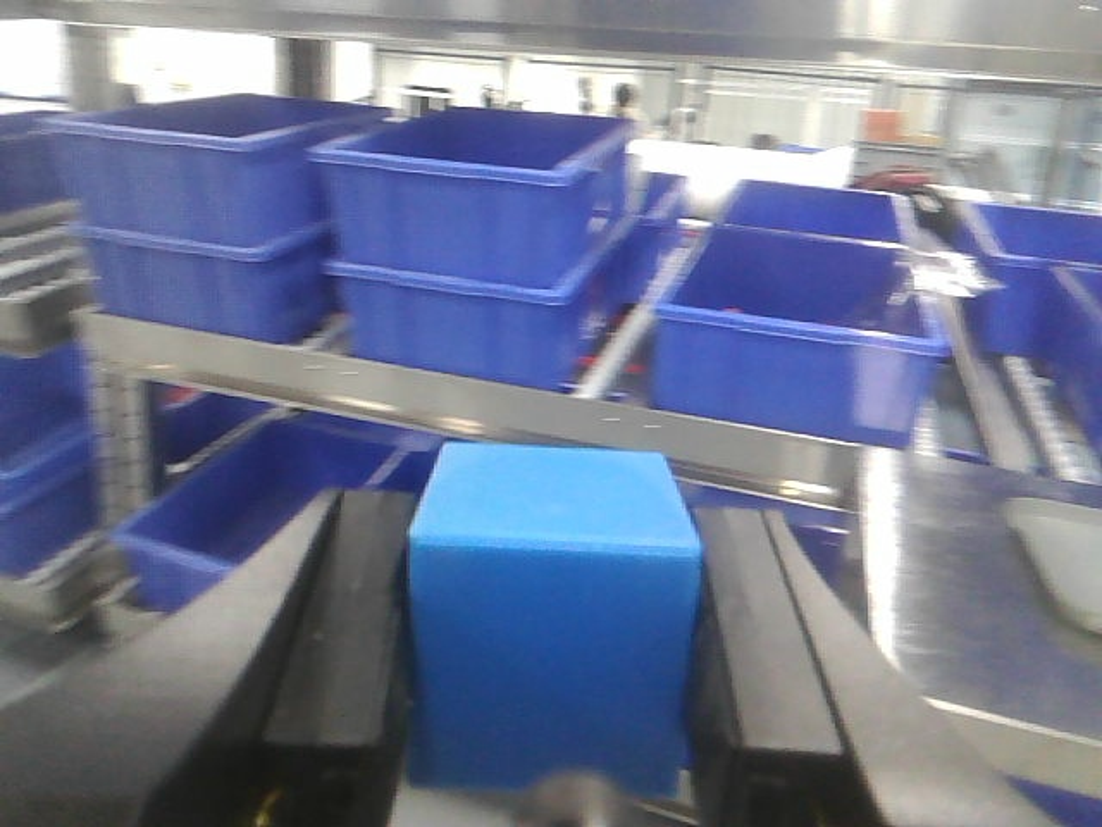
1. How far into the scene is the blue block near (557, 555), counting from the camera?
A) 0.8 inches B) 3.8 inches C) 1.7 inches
B) 3.8 inches
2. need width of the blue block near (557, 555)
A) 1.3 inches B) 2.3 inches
A) 1.3 inches
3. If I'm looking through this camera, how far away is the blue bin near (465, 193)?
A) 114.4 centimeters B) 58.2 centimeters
A) 114.4 centimeters
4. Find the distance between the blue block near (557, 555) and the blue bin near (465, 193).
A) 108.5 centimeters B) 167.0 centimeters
A) 108.5 centimeters
